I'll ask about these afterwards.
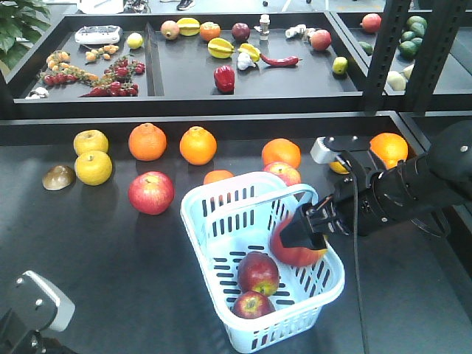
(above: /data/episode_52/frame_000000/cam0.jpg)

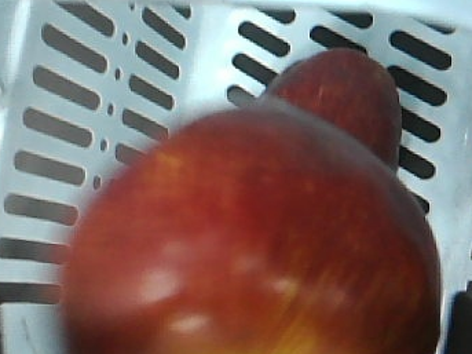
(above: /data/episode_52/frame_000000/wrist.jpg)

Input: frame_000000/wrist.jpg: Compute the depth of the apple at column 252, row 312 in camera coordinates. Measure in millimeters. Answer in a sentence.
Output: It's roughly 105 mm from the lens.
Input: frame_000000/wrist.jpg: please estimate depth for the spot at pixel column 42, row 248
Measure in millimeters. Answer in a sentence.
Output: It's about 278 mm away.
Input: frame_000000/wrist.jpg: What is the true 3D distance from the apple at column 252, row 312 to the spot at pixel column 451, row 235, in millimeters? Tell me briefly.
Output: Somewhere around 243 mm.
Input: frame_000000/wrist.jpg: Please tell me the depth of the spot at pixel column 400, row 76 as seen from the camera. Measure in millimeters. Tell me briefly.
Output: 344 mm from the camera.
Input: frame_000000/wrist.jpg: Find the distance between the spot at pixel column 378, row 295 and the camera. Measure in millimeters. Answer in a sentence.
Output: It's roughly 110 mm from the lens.
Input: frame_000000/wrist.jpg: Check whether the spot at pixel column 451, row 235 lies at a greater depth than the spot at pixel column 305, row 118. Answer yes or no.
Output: yes
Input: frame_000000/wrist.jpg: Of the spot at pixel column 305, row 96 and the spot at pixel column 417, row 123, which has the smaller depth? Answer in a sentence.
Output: The spot at pixel column 305, row 96 is in front.
